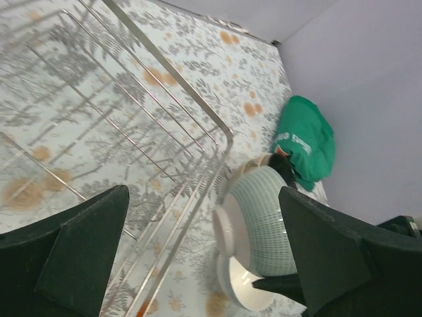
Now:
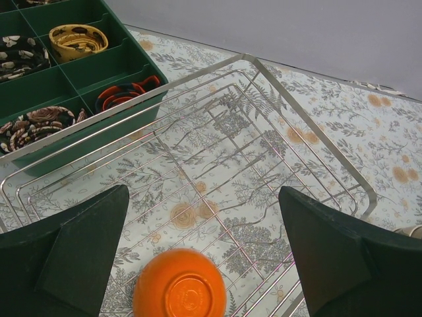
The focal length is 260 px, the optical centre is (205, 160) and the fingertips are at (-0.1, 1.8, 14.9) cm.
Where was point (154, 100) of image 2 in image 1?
out of view
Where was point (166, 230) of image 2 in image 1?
[0, 219]
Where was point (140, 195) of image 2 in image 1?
out of view
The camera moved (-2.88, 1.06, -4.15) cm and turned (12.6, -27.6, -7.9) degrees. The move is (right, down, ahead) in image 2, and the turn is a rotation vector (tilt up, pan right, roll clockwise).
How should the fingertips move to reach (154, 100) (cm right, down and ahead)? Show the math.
Same point in image 1: out of view, so can't triangulate
Depth ≈ 36.8 cm
Right of the camera = (x − centre x) × depth / focal length = (154 − 205) × 36.8 / 260 = -7.2 cm
Down from the camera = (y − centre y) × depth / focal length = (100 − 160) × 36.8 / 260 = -8.5 cm
Offset = (right, down, depth) − fingertips = (-7.2, -8.5, 36.8) − (-0.1, 1.8, 14.9) = (-7.1, -10.3, 21.9) cm
Between the fingers? no
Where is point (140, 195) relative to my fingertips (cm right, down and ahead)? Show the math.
Same point in image 1: out of view, so can't triangulate
Depth ≈ 39.1 cm
Right of the camera = (x − centre x) × depth / focal length = (140 − 205) × 39.1 / 260 = -9.8 cm
Down from the camera = (y − centre y) × depth / focal length = (195 − 160) × 39.1 / 260 = 5.3 cm
Offset = (right, down, depth) − fingertips = (-9.8, 5.3, 39.1) − (-0.1, 1.8, 14.9) = (-9.7, 3.5, 24.2) cm
Between the fingers? no
